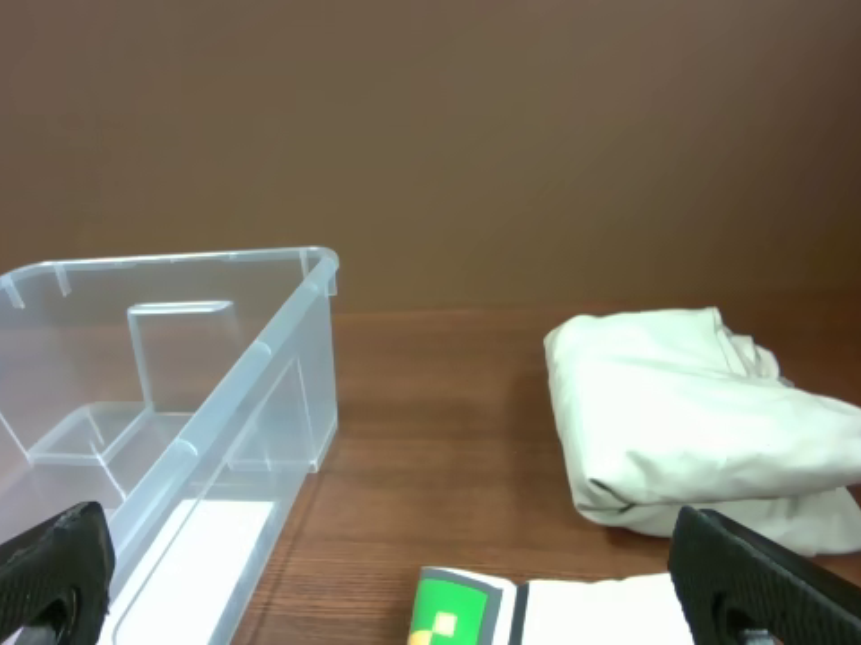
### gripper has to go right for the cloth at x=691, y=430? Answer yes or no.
yes

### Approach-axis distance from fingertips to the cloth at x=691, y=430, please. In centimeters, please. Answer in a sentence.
The forward offset of the cloth at x=691, y=430 from the gripper's fingertips along the approach axis is 18.4 cm.

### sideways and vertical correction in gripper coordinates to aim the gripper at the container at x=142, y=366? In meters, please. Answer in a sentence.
In the tool frame, pointing the fingers straight at the container at x=142, y=366 calls for a shift of 0.222 m left and 0.165 m down.

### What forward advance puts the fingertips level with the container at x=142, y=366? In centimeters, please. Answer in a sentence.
The remaining forward travel before the fingers are even with the container at x=142, y=366 is 35.2 cm.

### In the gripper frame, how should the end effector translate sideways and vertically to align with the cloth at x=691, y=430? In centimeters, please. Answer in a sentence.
The in-plane displacement from the gripper axis to the cloth at x=691, y=430 amounts to 15.0 cm right and 10.9 cm down.

